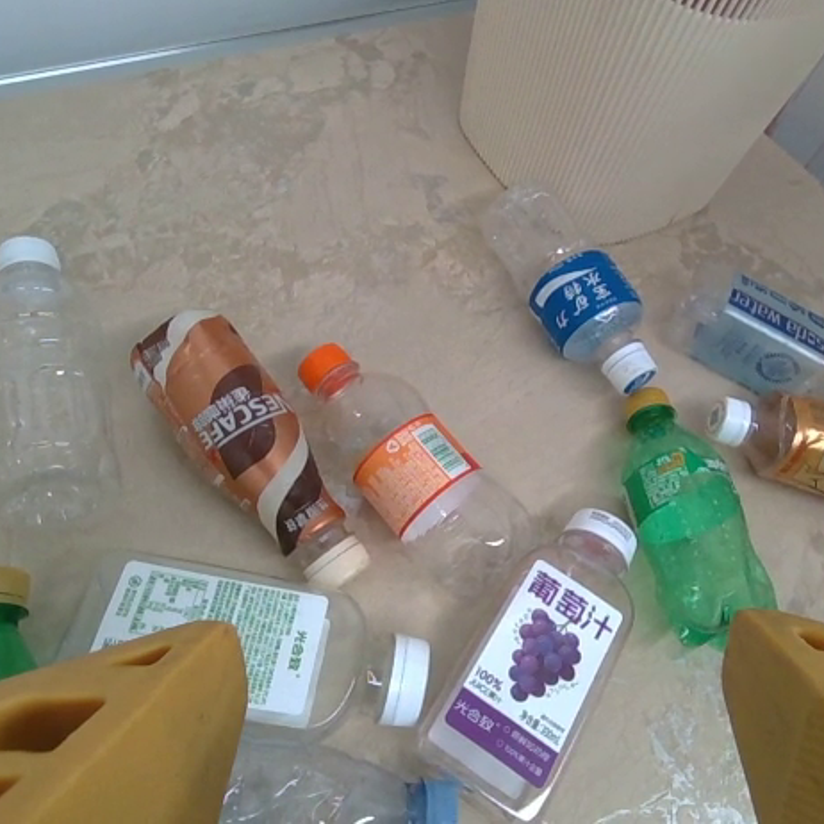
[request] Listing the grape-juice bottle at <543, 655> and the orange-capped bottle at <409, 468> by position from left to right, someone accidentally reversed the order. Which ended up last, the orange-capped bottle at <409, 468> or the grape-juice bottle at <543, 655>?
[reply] the orange-capped bottle
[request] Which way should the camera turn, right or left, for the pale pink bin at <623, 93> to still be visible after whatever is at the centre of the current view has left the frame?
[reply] right
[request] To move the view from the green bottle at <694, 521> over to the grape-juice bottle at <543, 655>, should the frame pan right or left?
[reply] left
